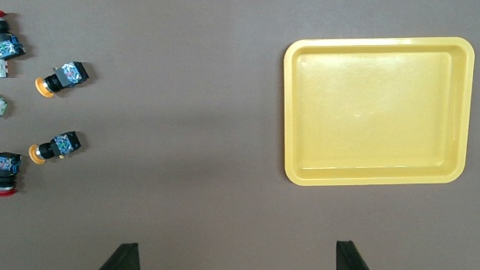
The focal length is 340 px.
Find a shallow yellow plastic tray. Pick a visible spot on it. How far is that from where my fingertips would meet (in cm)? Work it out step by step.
Where the fingertips would meet: at (238, 247), depth ≈ 16.4 cm
Shallow yellow plastic tray: at (378, 107), depth ≈ 62.0 cm
Ahead = object depth - fingertip depth = 62.0 - 16.4 = 45.6 cm
Right of the fingertips ≈ 22.9 cm
Down from the fingertips ≈ -9.4 cm
Distance = sqrt(ahead^2 + right^2 + down^2) = sqrt(45.6^2 + 22.9^2 + (-9.4)^2) = 51.9 cm
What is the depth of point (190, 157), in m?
0.639
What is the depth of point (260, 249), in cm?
67.2
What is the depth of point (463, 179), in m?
0.642
